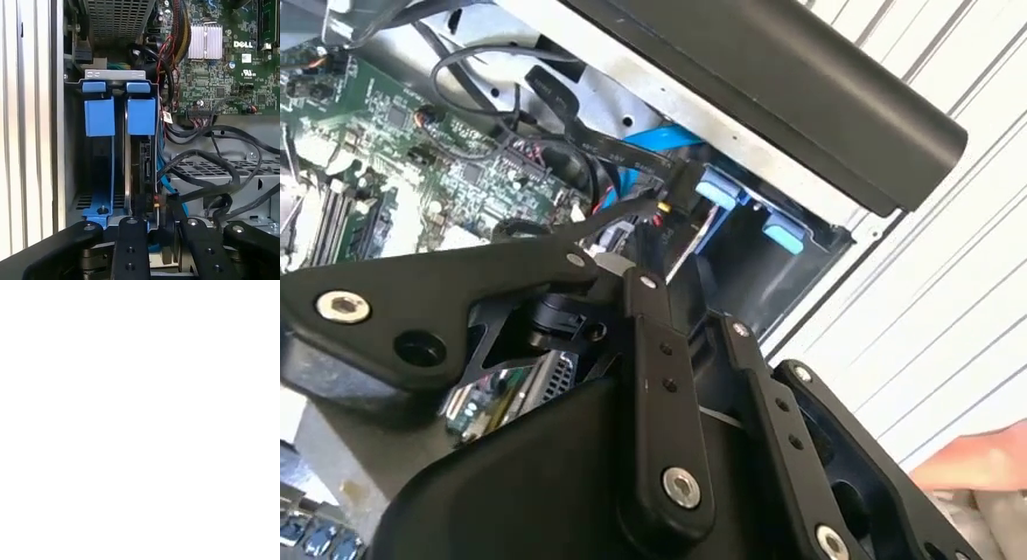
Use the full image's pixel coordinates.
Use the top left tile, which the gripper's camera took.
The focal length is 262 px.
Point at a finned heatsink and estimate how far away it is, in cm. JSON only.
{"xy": [205, 42], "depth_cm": 32.9}
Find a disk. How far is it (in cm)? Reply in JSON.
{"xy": [141, 116], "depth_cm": 19.2}
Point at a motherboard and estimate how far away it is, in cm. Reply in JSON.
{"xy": [235, 62], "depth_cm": 34.0}
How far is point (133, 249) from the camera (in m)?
0.091
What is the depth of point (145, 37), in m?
0.318
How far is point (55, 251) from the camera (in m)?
0.091
